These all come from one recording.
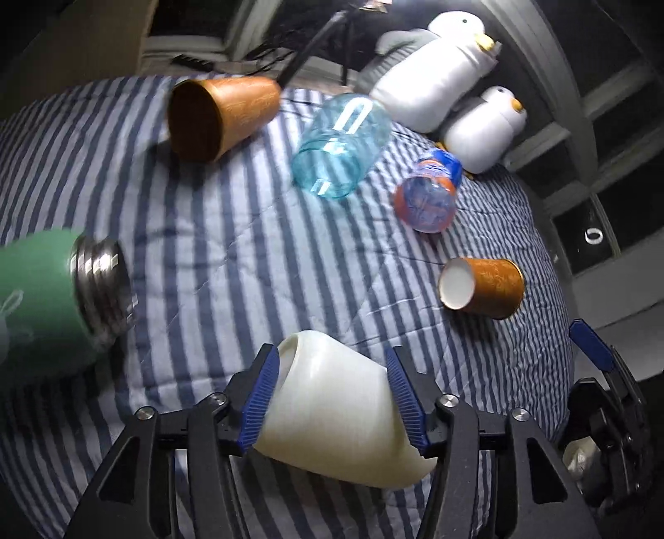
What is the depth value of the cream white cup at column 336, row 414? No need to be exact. 94 mm.
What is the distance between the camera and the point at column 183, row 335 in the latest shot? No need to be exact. 134 mm.
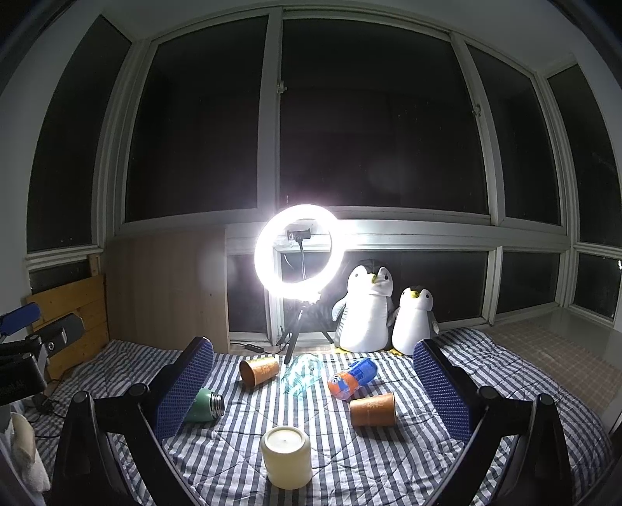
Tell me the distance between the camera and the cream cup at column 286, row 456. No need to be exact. 253 mm.
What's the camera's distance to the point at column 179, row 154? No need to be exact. 728 mm.
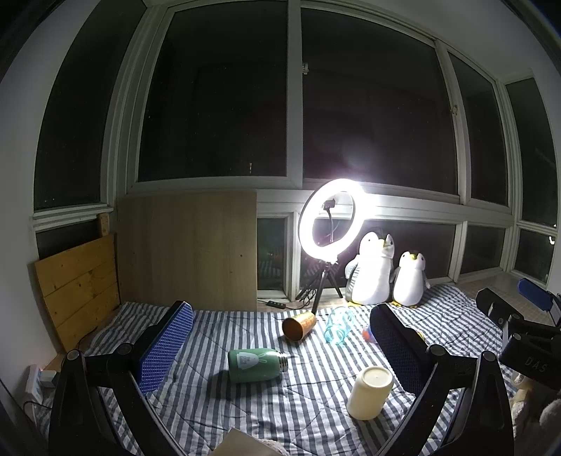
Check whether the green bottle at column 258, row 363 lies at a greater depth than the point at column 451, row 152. Nope.
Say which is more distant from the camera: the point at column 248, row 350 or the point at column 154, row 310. The point at column 154, row 310.
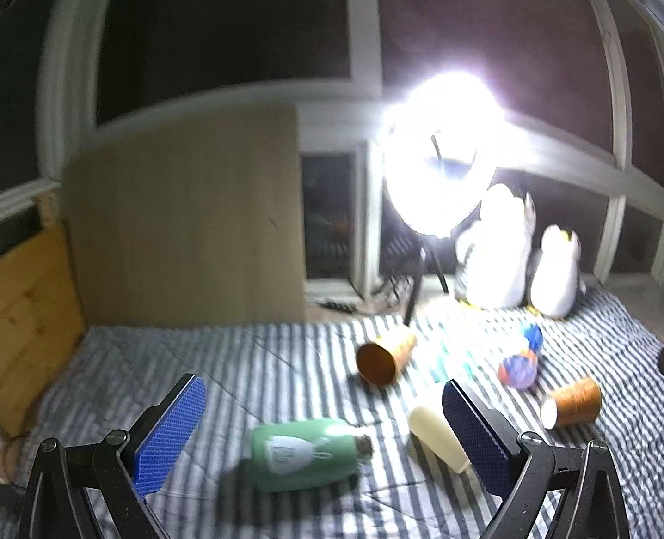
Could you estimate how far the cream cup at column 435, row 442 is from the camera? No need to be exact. 261 mm.
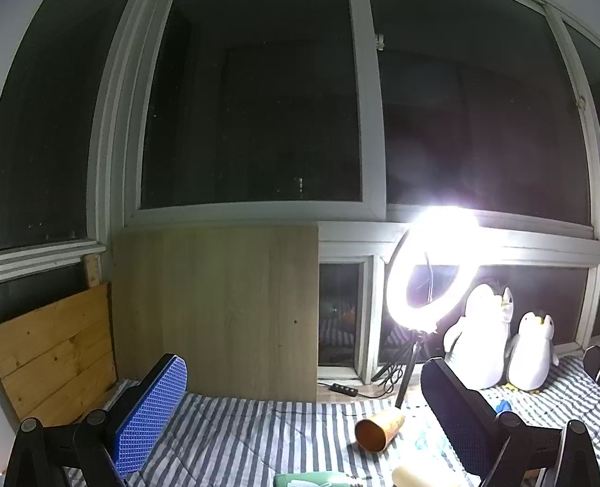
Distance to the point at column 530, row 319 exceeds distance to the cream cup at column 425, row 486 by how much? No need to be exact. 276 mm.
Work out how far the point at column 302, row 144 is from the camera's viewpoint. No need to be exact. 668 mm.
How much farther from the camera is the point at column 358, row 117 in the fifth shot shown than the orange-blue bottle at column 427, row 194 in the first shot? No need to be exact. 413 mm.
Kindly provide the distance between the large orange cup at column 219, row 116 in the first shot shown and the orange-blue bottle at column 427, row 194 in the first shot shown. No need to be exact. 200 mm.
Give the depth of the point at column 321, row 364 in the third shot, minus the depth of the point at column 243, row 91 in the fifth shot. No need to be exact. -212 mm.
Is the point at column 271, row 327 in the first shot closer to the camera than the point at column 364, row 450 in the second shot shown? Yep.
